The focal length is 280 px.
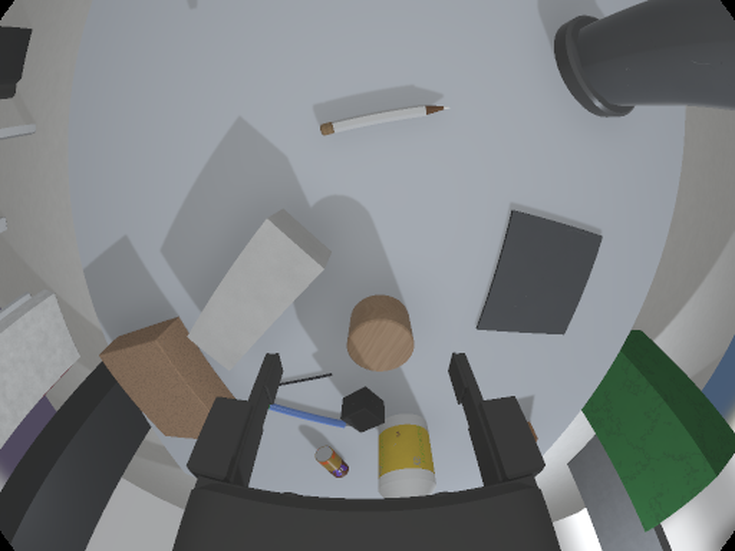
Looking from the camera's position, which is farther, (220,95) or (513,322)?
(513,322)

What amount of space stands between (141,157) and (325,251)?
0.190 metres

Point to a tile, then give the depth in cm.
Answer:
[539,276], 20.5 cm

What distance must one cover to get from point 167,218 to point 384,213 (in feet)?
0.607

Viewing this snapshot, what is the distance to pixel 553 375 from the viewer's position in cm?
25.7

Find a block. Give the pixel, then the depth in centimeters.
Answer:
[259, 287], 18.1 centimeters

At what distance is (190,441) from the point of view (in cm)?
34.2

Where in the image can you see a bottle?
[405,457]

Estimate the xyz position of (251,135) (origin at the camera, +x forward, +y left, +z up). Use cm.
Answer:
(17.0, 8.2, 10.0)

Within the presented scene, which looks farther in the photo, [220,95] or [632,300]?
[632,300]

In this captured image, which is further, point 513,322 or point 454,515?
point 513,322

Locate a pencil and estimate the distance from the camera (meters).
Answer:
(379, 118), 0.159 meters

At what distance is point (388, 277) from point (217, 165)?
0.519ft

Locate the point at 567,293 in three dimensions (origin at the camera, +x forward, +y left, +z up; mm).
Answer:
(212, -185, -17)

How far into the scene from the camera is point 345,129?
0.541 feet

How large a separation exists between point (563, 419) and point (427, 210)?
1.216 feet

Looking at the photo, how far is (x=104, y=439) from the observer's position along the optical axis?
728 millimetres

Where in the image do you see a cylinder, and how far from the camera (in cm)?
(379, 333), 18.9 cm

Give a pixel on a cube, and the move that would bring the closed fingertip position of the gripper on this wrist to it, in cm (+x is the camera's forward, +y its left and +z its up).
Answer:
(362, 409), offset (11.6, 0.4, -8.3)

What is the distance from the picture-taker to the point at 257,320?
0.630 feet

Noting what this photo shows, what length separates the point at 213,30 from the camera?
0.431 ft

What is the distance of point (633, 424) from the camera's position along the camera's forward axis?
0.615 m

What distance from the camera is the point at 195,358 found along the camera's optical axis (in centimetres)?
24.0
